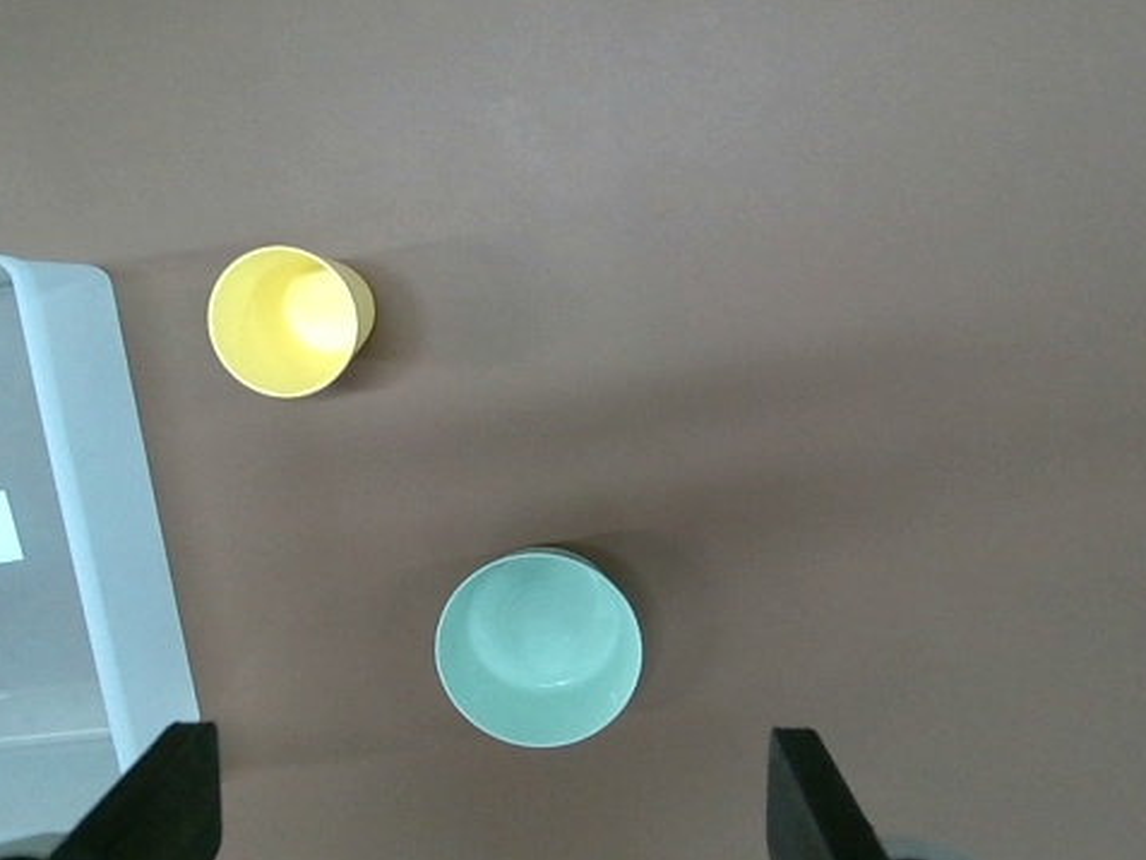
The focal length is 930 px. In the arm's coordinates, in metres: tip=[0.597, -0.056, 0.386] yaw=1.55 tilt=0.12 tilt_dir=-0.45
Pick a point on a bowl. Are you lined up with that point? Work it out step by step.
Bowl: at (541, 647)
Going straight down, the gripper lands at: (574, 363)
Gap right in the picture ~ -0.022 m
Gap up in the picture ~ -0.179 m
Picture right, in the arm's axes = (cos(yaw), sin(yaw)) = (cos(1.55), sin(1.55)) = (0.021, 1.000)
Picture up, in the arm's axes = (-sin(yaw), cos(yaw)) = (-1.000, 0.021)
Move = gap right * picture right + gap up * picture up = -0.022 * (0.021, 1.000) + (-0.179) * (-1.000, 0.021) = (0.179, -0.026) m
Target = tip + move = (0.597, -0.056) + (0.179, -0.026) = (0.776, -0.082) m
Distance to move = sqrt(0.179**2 + (-0.026)**2) = 0.181 m
Lined up (within 0.02 m)? 0.181 >= 0.02, so no
